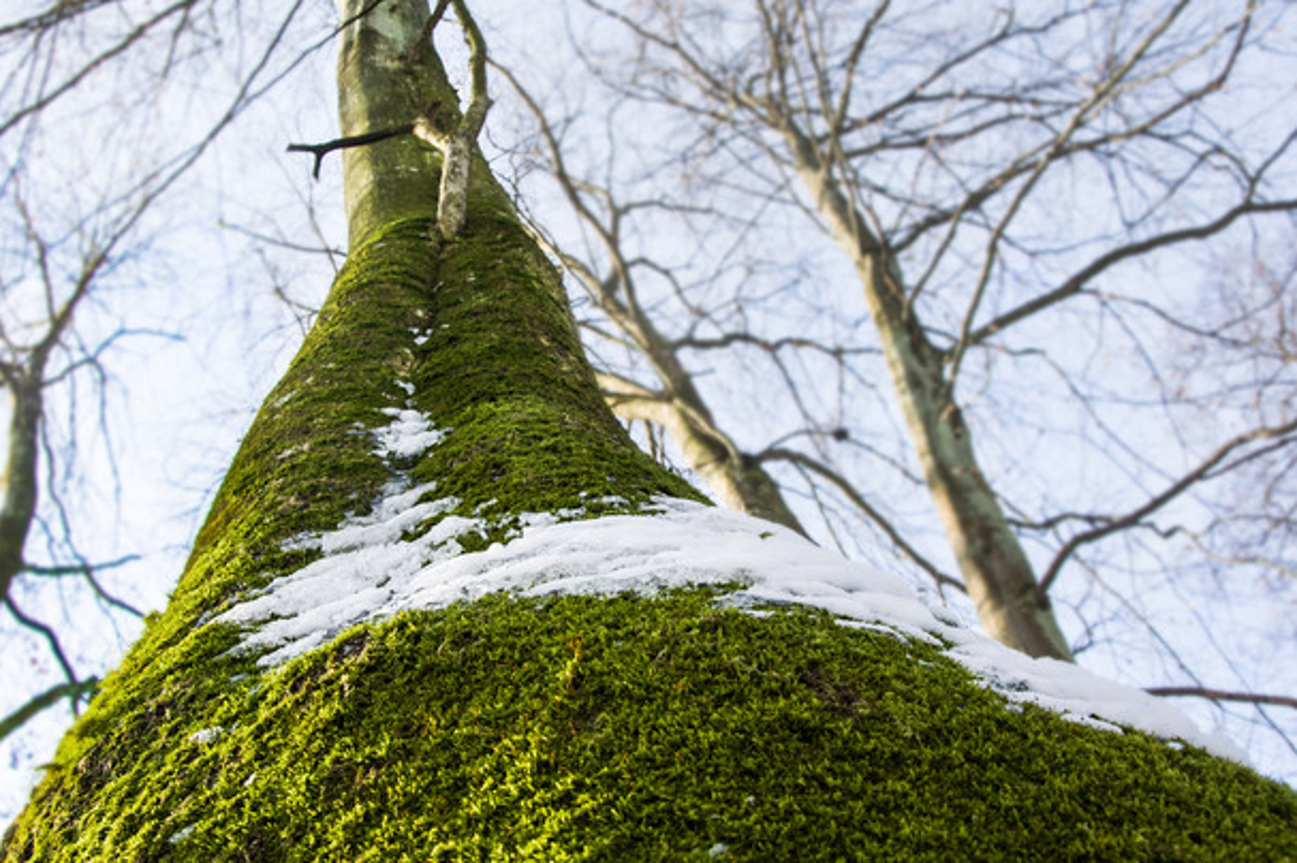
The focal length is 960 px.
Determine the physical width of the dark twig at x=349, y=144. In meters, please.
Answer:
0.026 meters
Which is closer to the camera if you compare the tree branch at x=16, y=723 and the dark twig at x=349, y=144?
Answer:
the dark twig
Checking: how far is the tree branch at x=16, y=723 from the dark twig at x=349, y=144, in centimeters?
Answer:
347.3 centimeters
